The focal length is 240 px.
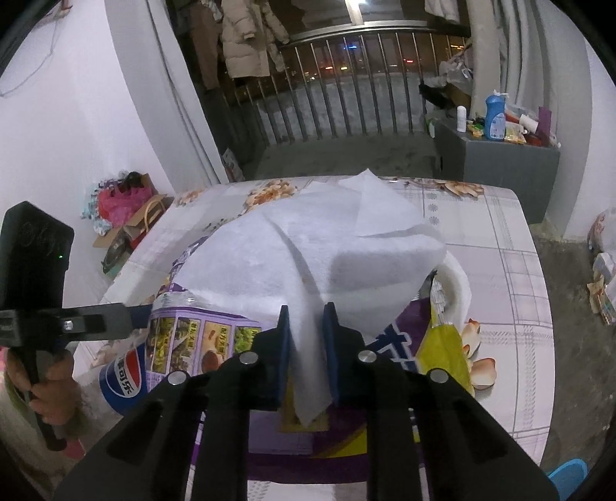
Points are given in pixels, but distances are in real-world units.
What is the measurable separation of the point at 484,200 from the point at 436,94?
143.8cm

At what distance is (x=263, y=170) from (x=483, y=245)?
1.884m

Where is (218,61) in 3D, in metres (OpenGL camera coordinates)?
(-0.676, 1.510, -1.300)

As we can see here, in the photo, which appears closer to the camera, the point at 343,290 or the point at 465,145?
the point at 343,290

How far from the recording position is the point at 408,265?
12.2 cm

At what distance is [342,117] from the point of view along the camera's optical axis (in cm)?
198.1

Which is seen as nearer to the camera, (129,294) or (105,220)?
(129,294)

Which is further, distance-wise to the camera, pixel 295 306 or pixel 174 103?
pixel 174 103

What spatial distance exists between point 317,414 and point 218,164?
1460mm

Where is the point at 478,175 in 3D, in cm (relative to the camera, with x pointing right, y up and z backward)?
(65.2, 29.6, -67.7)

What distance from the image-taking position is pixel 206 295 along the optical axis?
0.133m

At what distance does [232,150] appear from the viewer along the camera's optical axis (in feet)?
5.870

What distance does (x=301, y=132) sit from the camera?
219.9cm

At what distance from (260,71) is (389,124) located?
1.245m

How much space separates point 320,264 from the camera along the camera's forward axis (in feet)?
0.409

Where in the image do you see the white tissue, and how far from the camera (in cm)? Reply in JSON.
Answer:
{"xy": [308, 254], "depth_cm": 12.7}

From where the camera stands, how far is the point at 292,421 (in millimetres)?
91

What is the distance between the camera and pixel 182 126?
3.603 ft
